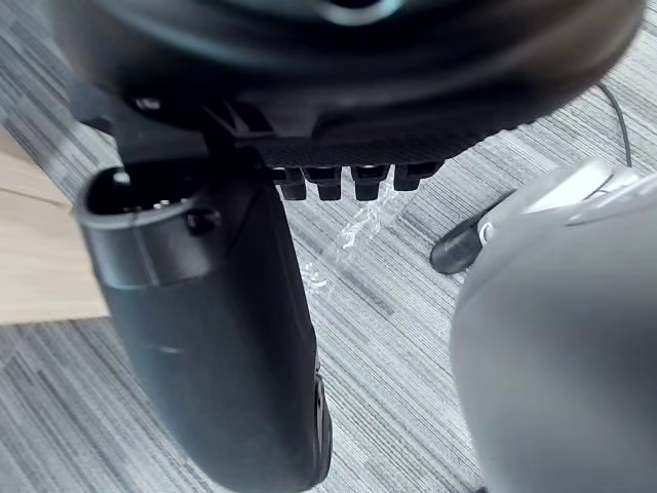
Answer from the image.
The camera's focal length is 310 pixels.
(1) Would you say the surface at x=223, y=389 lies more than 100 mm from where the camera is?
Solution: No
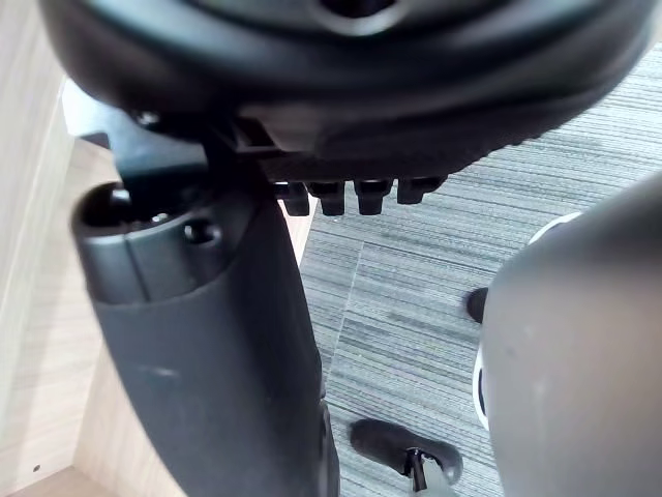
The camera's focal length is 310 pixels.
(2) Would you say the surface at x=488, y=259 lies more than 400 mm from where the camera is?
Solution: Yes
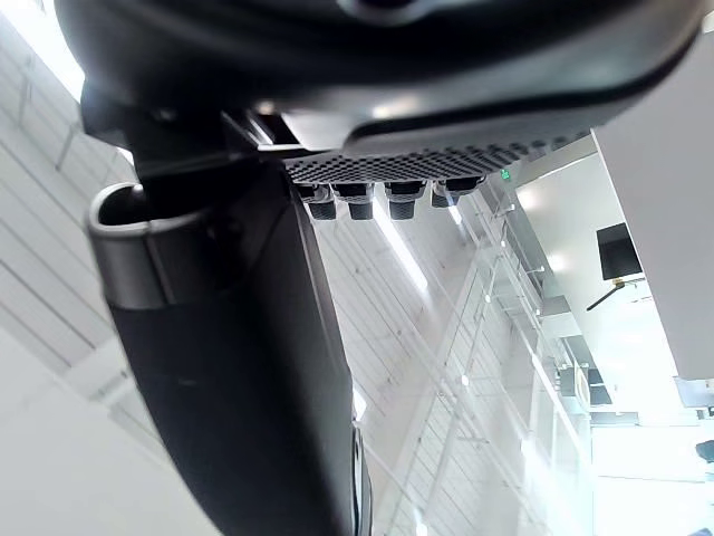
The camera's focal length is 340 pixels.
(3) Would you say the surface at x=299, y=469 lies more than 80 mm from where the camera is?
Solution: No
